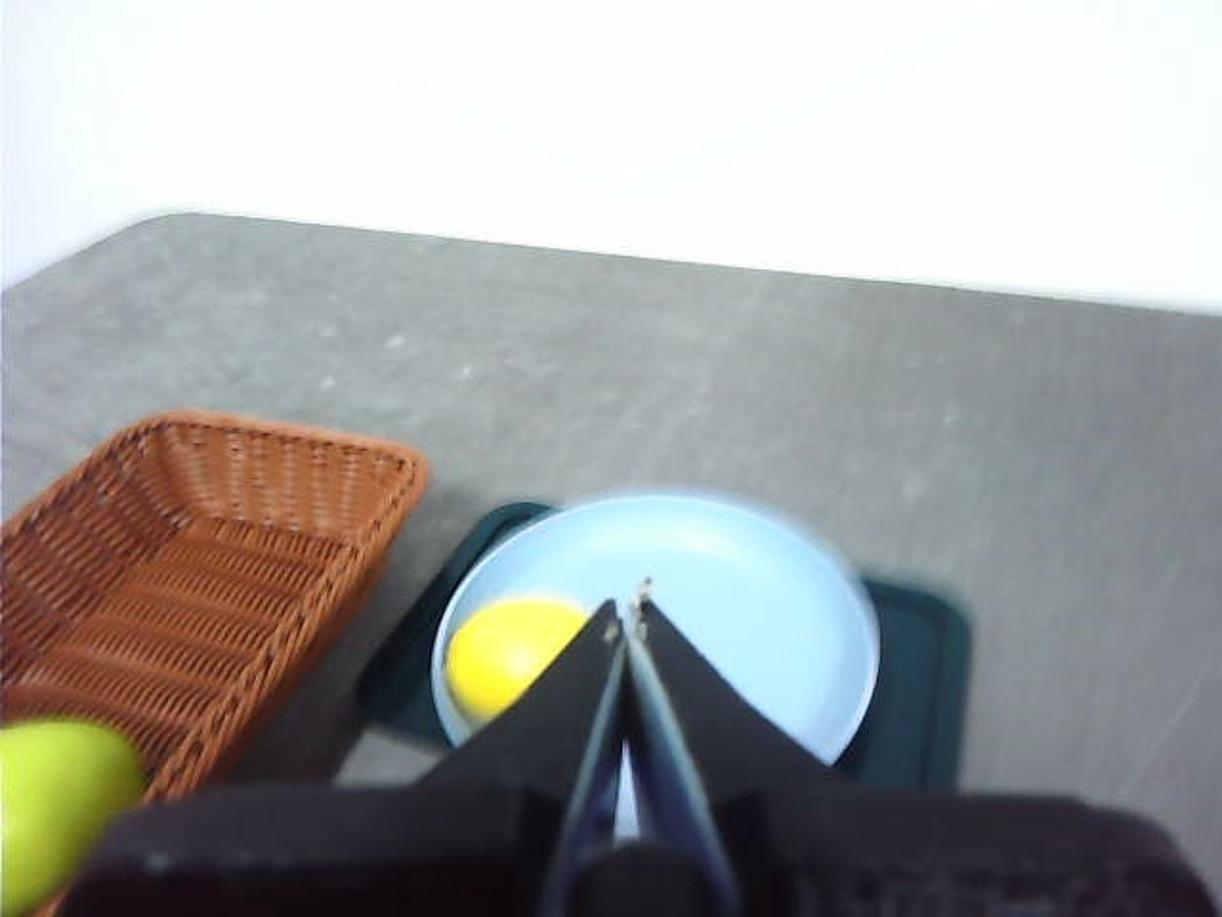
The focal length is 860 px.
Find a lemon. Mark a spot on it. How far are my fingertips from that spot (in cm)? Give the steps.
Where the fingertips would meet: pixel (633, 662), depth ≈ 12.3 cm
Lemon: pixel (503, 648), depth ≈ 35.8 cm
Ahead = object depth - fingertip depth = 35.8 - 12.3 = 23.5 cm
Right of the fingertips ≈ -5.2 cm
Down from the fingertips ≈ 5.1 cm
Straight-line distance = √(ahead² + right² + down²) = √(23.5² + (-5.2)² + 5.1²) = 24.6 cm
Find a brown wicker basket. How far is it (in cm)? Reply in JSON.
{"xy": [188, 568], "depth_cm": 48.0}
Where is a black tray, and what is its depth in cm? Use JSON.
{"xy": [905, 744], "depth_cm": 37.2}
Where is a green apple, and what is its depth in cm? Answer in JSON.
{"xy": [69, 774], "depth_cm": 30.5}
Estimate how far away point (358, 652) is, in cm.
43.6
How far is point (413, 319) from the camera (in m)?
0.73
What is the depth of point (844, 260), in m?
0.74
